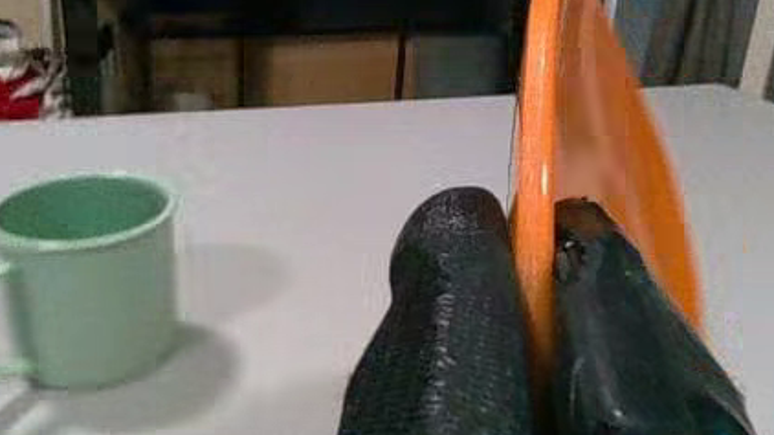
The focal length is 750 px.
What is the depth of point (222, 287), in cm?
45.1
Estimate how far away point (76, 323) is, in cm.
34.4
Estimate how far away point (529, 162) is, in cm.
8.5
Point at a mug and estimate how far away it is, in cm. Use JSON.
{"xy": [85, 265], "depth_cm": 33.4}
